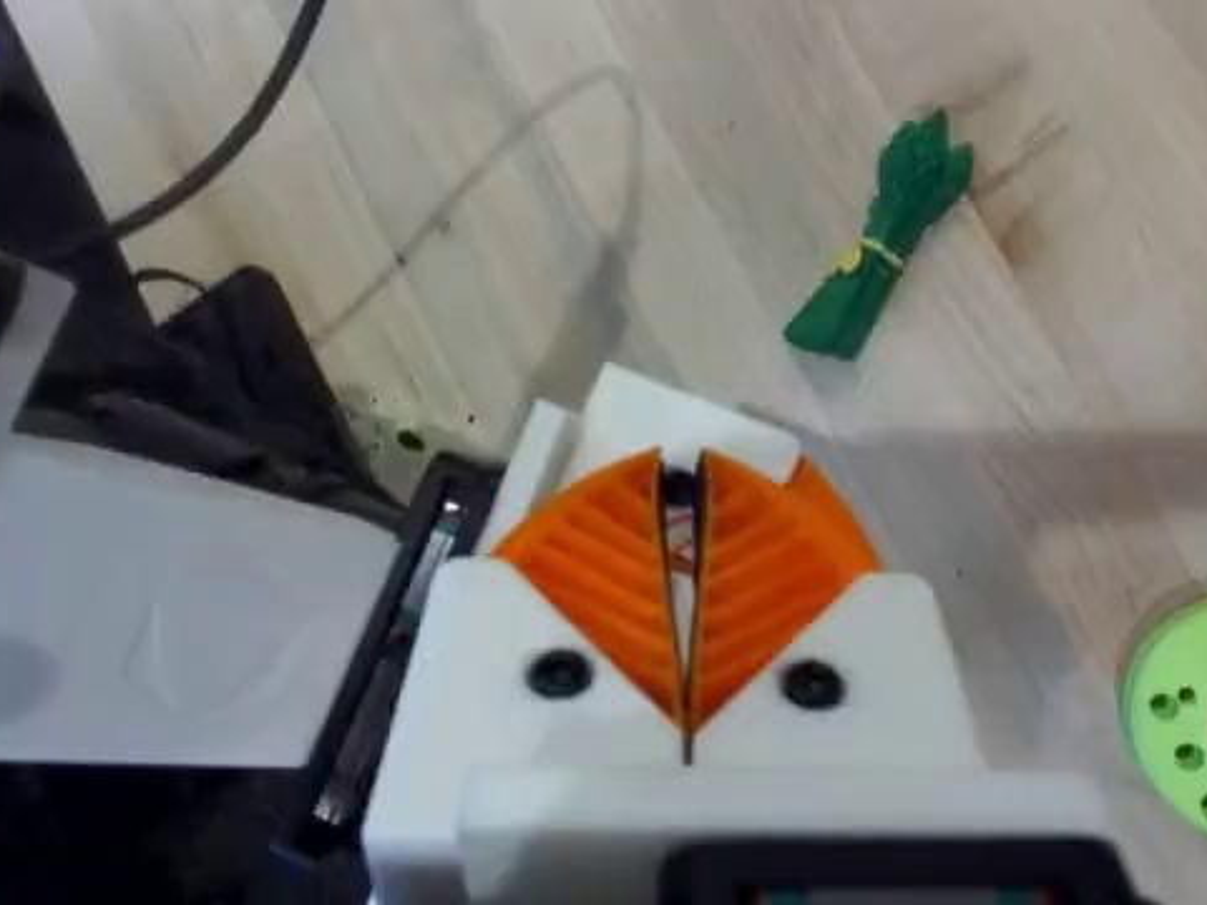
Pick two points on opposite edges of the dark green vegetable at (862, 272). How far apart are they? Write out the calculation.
Real size: about 9.7 cm
Edge pixels: (814, 353), (949, 129)
Apparent size = sqrt((949 - 814)^2 + (353 - 129)^2) = 262 px
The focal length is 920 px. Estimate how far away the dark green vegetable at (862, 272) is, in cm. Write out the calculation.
Depth = focal length * real size / apparent size = 920 * 9.7 / 262 = 34.1 cm
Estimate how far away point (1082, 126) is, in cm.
35.8
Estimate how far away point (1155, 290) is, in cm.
35.1
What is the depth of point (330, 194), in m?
0.437
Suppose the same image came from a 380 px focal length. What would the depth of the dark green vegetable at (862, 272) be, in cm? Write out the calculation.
Depth = focal length * real size / apparent size = 380 * 9.7 / 262 = 14.1 cm
